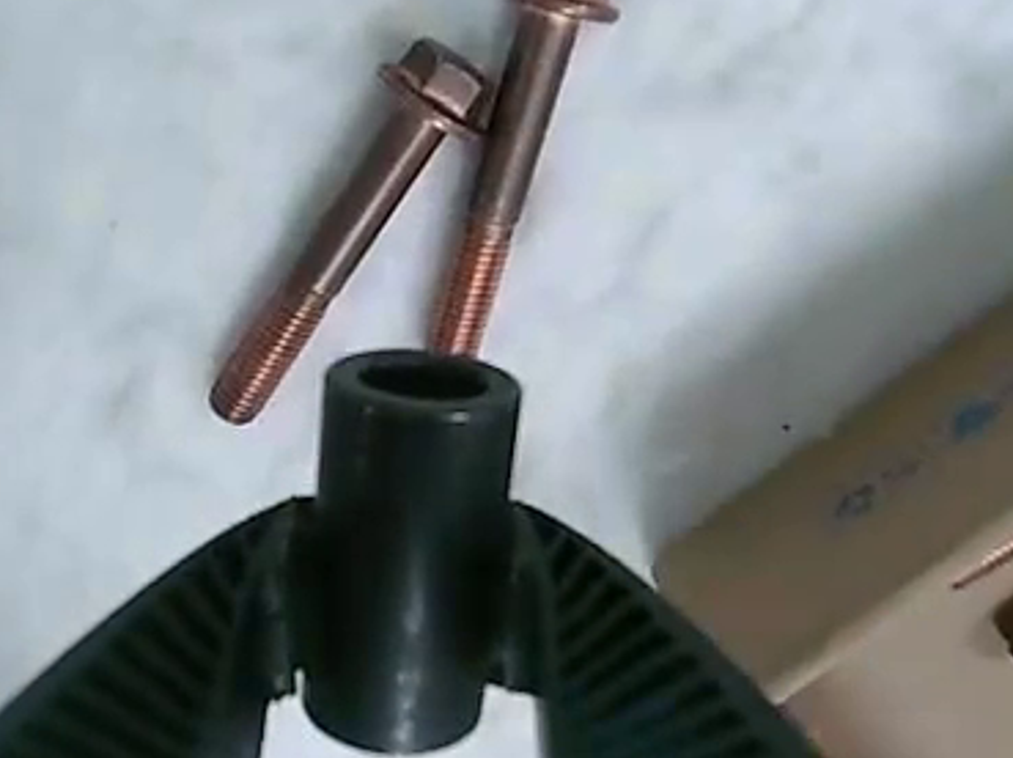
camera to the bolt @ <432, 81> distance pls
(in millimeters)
About 191 mm.
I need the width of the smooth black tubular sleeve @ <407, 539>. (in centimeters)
About 2.1 cm.
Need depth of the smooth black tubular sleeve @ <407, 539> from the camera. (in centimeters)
About 11.7 cm.
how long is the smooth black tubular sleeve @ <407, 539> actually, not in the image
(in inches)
About 1.6 in.
